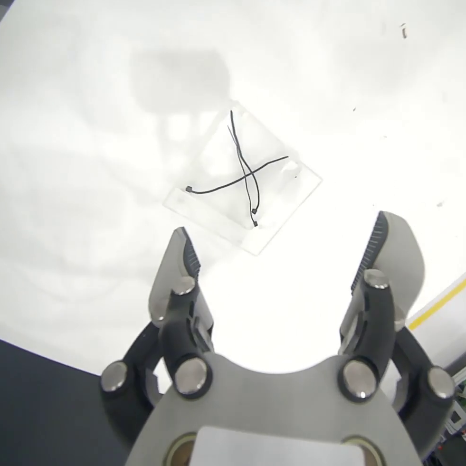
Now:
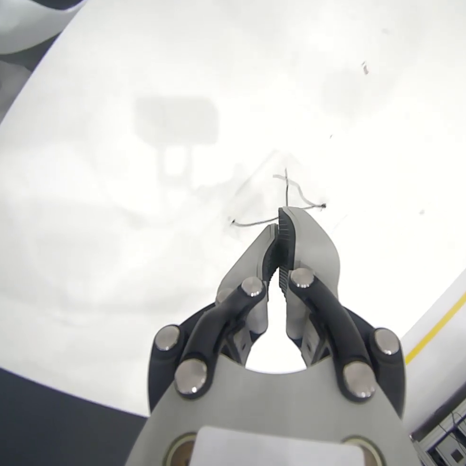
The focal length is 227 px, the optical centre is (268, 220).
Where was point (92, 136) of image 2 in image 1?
[84, 89]
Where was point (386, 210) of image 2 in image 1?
[401, 198]
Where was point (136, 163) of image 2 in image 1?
[133, 124]
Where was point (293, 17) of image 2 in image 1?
out of view
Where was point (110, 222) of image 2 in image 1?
[104, 187]
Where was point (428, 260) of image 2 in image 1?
[435, 253]
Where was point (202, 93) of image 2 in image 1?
[211, 45]
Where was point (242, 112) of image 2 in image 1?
[256, 72]
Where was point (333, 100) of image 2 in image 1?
[362, 67]
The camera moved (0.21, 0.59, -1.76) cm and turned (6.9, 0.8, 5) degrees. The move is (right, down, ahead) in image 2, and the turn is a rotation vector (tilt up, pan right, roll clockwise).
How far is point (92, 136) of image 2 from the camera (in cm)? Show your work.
Same point in image 1: (84, 89)
Lens distortion: too large to triangulate
Depth ≈ 18.8 cm
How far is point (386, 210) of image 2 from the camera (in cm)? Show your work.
Same point in image 1: (401, 198)
Lens distortion: small
With the camera's turn undone = (401, 198) rotated by (-6.9, -0.8, -5) degrees = (395, 214)
Shift in x = 395 - 386 = 9 px, too small to triangulate
Depth ≈ 30.5 cm
